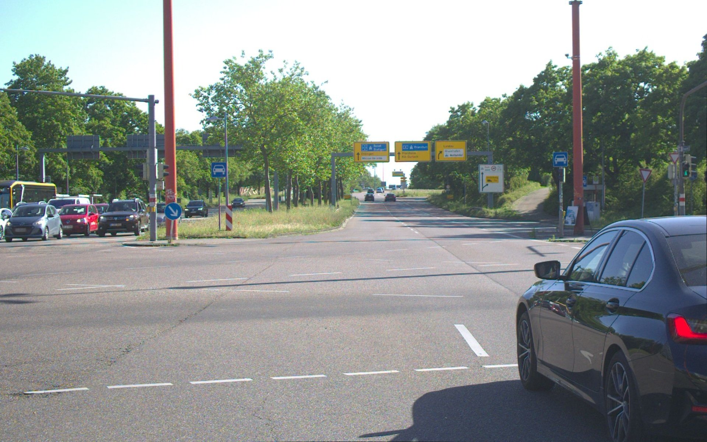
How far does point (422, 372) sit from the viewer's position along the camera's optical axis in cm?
1161

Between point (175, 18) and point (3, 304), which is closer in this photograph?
point (3, 304)

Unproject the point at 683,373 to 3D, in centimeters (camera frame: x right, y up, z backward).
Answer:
(174, -82, -661)

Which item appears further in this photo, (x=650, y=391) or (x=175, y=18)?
(x=175, y=18)

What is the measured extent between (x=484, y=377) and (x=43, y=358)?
14.4ft

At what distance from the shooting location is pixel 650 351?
7.02m

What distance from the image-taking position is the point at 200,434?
8.46m

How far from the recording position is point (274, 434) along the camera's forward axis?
28.2ft

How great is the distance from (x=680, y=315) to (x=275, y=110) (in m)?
73.2

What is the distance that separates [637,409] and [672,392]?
0.73 m

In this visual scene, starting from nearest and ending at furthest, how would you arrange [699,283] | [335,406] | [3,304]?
[699,283], [335,406], [3,304]

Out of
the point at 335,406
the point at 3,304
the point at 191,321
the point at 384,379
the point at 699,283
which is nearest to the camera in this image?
the point at 699,283

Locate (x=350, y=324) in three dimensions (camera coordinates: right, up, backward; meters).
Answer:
(-0.01, -1.32, -15.63)

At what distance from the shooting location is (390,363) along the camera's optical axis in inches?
481

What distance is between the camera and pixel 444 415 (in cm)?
933

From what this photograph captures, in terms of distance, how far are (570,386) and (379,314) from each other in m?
7.98

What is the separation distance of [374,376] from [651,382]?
447 cm

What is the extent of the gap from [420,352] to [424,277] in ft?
39.5

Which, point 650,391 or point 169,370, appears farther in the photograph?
point 169,370

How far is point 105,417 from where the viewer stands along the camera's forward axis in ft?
30.2

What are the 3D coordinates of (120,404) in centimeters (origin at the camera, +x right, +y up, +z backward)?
(-178, -144, -975)

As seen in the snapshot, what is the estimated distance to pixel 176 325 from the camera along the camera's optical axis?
15.5 meters

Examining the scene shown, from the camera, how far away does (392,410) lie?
31.2 ft
